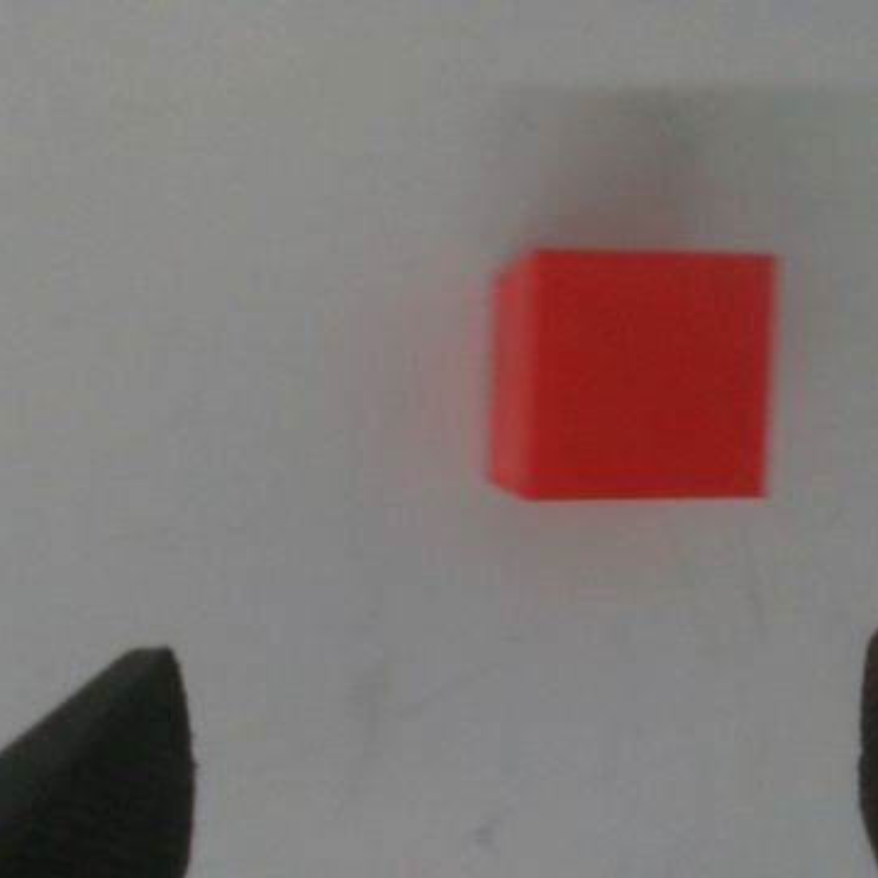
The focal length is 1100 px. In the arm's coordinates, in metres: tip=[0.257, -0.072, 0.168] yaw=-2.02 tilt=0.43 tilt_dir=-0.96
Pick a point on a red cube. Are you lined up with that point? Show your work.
Red cube: pixel (632, 330)
Where the gripper would land: (391, 579)
Gap right in the image: about 0.048 m
Gap up in the image: about 0.053 m
Image right, in the arm's axes = (cos(yaw), sin(yaw)) = (cos(-2.02), sin(-2.02)) = (-0.434, -0.901)
Image up, in the arm's axes = (-sin(yaw), cos(yaw)) = (0.901, -0.434)
Move = gap right * image right + gap up * image up = 0.048 * (-0.434, -0.901) + 0.053 * (0.901, -0.434) = (0.027, -0.066) m
Goal = tip + move = (0.257, -0.072) + (0.027, -0.066) = (0.284, -0.138) m
Distance to move = sqrt(0.027^2 + (-0.066)^2) = 0.071 m
Lined up (within 0.02 m)? 0.071 >= 0.02, so no
